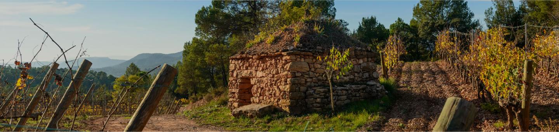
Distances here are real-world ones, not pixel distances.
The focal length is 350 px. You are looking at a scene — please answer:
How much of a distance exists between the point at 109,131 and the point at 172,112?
8.67 meters

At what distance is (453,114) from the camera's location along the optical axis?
2369 mm

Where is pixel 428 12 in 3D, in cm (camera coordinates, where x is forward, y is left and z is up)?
(2781, -1177, 422)

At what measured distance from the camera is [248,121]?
9.22 m

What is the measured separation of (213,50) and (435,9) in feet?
56.4

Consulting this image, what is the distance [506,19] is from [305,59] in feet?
69.4

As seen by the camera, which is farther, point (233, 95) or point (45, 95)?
point (233, 95)

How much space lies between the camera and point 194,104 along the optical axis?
22969mm

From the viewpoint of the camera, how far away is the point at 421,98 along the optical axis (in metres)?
9.77

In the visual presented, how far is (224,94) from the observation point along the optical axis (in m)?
17.7

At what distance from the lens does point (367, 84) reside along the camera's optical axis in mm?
10266

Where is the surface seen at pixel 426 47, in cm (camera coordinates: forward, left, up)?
(2692, -1122, 139)

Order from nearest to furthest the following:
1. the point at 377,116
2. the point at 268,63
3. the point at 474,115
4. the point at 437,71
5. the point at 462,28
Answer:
the point at 474,115, the point at 377,116, the point at 268,63, the point at 437,71, the point at 462,28

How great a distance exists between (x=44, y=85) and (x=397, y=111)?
7330 millimetres

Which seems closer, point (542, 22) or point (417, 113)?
point (417, 113)

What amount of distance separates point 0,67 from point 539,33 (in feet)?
48.8

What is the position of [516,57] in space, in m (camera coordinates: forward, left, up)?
(7.76, -5.21, 0.19)

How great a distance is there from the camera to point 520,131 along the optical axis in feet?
20.7

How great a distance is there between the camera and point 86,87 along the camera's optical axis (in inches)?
1474

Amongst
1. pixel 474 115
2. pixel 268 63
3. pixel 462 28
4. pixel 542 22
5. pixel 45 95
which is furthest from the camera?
pixel 462 28

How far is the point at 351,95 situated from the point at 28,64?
747 cm

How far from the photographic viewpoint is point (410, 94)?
406 inches

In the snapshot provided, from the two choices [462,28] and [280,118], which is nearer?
[280,118]
